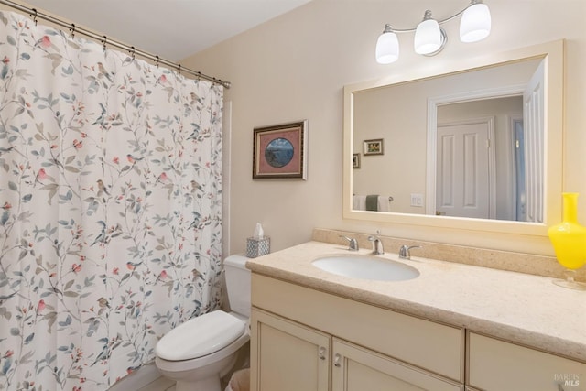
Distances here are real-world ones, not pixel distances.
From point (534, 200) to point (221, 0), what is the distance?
1.91 metres

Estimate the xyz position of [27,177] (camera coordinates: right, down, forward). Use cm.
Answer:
(-116, -8, 116)

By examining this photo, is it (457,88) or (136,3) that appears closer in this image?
(457,88)

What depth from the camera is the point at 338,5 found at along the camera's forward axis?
1497 mm

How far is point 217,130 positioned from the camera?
6.60ft

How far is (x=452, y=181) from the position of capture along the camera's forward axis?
1200 mm

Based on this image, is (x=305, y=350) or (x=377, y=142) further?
(x=377, y=142)

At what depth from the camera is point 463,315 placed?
0.70 m

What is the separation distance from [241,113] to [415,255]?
151 centimetres

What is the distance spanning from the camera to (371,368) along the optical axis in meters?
0.86

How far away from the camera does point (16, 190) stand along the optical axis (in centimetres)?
114

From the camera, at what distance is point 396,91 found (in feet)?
4.40

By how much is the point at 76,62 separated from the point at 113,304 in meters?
1.24

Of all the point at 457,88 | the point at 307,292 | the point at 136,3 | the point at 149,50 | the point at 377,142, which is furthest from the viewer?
the point at 149,50

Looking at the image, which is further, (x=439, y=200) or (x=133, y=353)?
(x=133, y=353)

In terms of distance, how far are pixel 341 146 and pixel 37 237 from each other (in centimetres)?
151

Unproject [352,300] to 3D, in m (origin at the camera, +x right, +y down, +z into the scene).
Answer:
(0.20, 0.35, 0.90)

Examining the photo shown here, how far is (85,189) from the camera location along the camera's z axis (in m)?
1.33

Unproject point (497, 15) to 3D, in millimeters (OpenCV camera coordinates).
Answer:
(836, -737, 1093)

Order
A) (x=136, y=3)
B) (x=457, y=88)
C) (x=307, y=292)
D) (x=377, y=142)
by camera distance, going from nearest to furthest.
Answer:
(x=307, y=292), (x=457, y=88), (x=377, y=142), (x=136, y=3)

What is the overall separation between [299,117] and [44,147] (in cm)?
128

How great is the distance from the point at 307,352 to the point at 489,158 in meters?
1.08

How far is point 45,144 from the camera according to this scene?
3.99 feet
